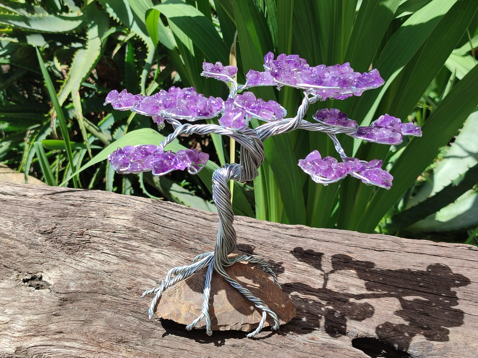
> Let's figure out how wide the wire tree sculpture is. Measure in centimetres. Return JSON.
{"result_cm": 21.1}
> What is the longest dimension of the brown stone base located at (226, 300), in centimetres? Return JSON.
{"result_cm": 10.0}
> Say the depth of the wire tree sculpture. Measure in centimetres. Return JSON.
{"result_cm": 35.0}
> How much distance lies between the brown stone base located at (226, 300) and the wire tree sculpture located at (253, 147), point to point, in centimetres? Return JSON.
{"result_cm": 12.4}
